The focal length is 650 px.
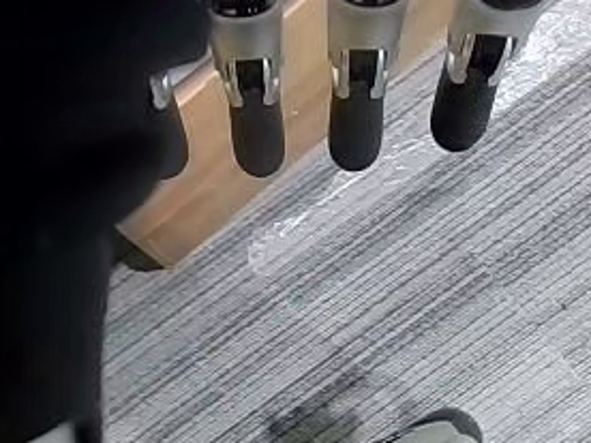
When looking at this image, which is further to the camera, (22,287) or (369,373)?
(369,373)

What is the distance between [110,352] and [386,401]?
258 mm

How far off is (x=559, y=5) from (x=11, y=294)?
0.661 meters

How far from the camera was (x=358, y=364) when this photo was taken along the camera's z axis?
1.798ft

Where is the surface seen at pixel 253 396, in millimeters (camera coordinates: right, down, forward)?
(-37, 154, 554)

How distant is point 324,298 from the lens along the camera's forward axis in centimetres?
57.3

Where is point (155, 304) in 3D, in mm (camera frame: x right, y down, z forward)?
(-131, 78, 600)

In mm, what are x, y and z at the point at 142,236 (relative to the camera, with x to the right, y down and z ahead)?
(-130, 13, 548)

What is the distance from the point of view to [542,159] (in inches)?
23.07

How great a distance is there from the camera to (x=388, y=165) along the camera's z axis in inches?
23.99

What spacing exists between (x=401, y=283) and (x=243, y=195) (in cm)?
16.6

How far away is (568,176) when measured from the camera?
57.7 centimetres

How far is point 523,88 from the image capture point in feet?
2.011

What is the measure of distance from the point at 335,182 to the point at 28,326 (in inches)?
20.90

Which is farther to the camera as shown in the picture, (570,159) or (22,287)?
(570,159)

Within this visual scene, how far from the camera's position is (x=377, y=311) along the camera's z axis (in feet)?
1.843

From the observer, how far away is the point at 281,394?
0.551 m

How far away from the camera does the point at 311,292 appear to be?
0.578 m

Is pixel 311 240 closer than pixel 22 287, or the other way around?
pixel 22 287

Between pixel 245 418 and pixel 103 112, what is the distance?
502 mm

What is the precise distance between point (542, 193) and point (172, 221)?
1.082 ft
